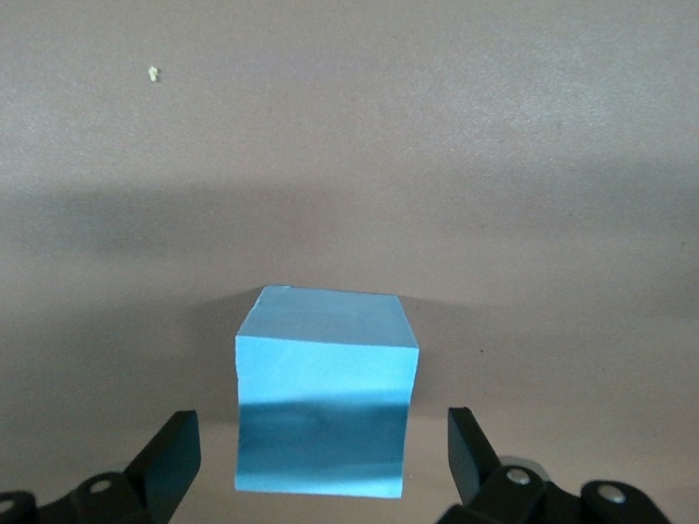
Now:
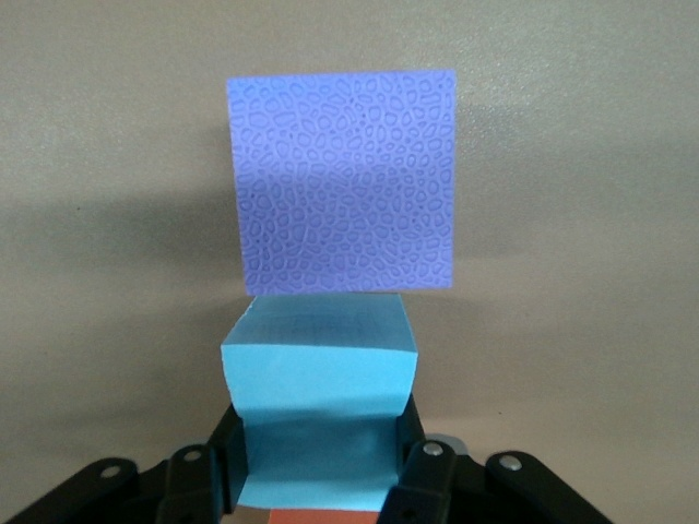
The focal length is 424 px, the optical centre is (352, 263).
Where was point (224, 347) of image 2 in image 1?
moved
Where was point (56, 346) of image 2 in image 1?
[619, 364]
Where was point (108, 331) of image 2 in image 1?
[670, 352]
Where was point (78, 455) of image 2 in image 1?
[598, 462]
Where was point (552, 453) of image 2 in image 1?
out of view
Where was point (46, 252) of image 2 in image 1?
[645, 281]
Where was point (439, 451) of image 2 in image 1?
on the gripper
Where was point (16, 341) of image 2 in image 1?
[588, 358]
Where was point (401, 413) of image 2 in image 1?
moved
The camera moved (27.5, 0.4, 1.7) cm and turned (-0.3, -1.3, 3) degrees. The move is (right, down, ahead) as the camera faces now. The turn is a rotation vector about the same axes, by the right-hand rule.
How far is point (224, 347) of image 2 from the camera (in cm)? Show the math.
Same point in image 1: it moved, so can't triangulate
Depth ≈ 13.1 cm
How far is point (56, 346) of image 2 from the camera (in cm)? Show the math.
Same point in image 1: (619, 364)
Lens distortion: small
Corrected for the turn = (619, 364) rotated by (0.3, 1.3, -3) degrees = (637, 349)
Parallax in x = 637 - 56 = 581 px
Pixels from centre = 637 - 352 = 285 px
Depth = (focal length · move right - pixels from centre · move ahead) / parallax = (424 · 27.5 - 285 · 1.7) / 581 = (11660 - 484.5) / 581 = 11175.5 / 581 = 19.2 cm
